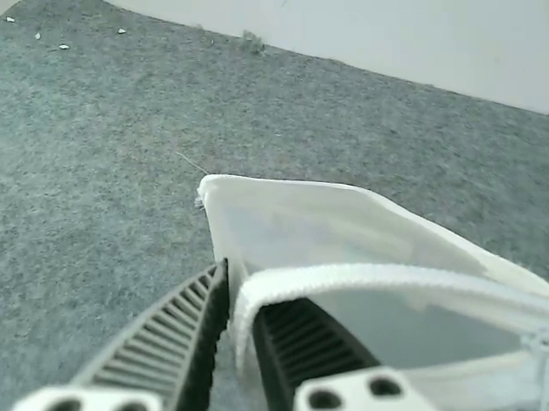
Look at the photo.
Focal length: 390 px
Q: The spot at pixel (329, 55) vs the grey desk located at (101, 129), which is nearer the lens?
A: the grey desk located at (101, 129)
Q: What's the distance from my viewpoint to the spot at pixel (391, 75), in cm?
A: 45.2cm
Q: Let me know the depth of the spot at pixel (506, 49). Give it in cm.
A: 41.1cm
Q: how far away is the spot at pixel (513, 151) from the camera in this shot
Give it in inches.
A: 14.7in
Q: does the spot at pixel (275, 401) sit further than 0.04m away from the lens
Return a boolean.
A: true
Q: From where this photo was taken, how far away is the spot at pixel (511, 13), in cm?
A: 39.3cm
